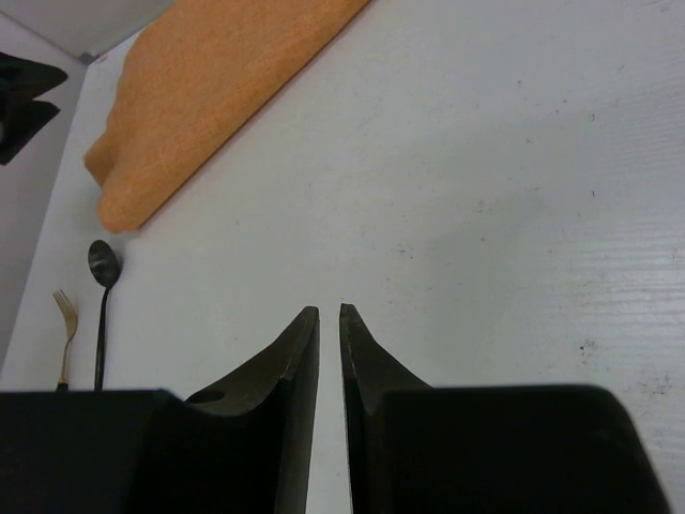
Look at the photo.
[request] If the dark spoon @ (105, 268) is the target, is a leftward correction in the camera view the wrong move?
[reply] no
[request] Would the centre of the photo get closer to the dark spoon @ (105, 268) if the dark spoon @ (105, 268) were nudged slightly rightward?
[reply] yes
